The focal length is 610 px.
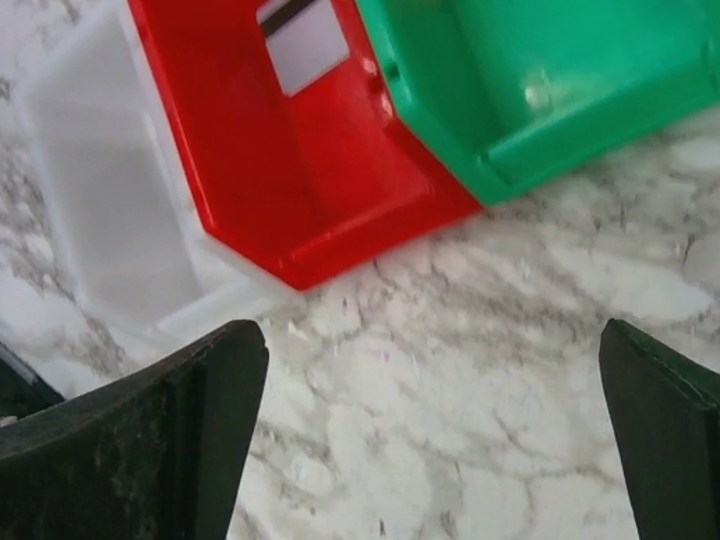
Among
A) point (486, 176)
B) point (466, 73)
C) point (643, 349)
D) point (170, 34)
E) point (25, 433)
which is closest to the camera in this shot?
point (25, 433)

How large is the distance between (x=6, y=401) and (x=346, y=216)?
40.5 centimetres

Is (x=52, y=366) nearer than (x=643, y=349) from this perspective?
No

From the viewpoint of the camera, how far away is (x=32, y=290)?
563 millimetres

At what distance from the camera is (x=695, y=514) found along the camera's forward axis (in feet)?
0.276

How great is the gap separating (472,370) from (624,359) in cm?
19.8

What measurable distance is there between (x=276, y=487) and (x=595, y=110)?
1.036 feet

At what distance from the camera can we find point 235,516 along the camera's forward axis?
0.443 m

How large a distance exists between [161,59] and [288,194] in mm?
90

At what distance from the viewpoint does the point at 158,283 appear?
415 millimetres

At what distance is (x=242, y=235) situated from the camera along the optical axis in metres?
0.307

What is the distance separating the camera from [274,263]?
1.049ft

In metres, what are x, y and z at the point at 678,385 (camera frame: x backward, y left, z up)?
(-0.091, -0.051, -0.019)

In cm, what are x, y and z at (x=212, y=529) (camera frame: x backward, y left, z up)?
(-12.4, 2.8, -5.0)

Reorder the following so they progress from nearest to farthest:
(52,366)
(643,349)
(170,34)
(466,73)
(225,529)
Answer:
1. (643,349)
2. (225,529)
3. (466,73)
4. (170,34)
5. (52,366)

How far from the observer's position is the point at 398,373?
1.128 ft

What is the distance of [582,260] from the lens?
0.273 meters

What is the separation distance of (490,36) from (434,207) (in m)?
0.089

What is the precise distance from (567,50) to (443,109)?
74 mm

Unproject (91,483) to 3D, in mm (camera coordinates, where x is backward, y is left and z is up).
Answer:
(-85, 34, -28)

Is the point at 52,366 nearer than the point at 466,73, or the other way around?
the point at 466,73

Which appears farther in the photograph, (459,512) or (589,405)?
(459,512)

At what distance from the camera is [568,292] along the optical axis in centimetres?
27.8
